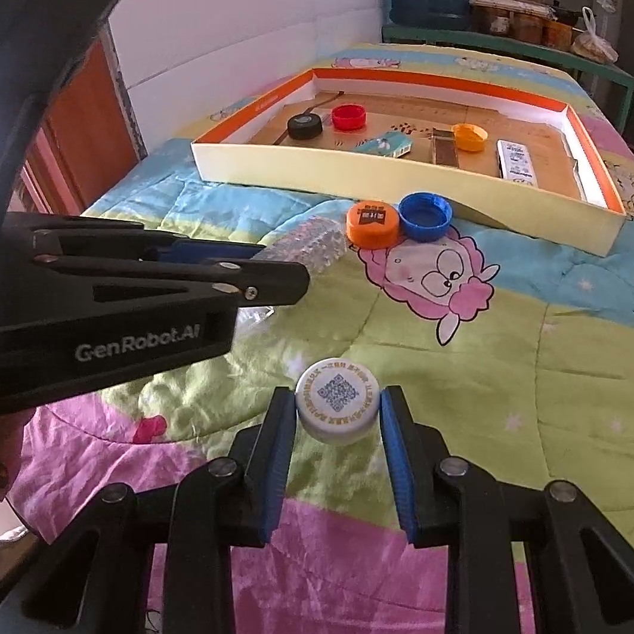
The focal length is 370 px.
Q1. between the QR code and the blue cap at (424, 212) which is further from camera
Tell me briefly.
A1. The blue cap lies farther out.

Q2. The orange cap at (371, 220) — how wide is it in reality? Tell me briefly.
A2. 28 millimetres wide.

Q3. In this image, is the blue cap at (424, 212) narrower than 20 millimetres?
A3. No

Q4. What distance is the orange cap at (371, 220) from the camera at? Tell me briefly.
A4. The camera is 196 millimetres from the orange cap at (371, 220).

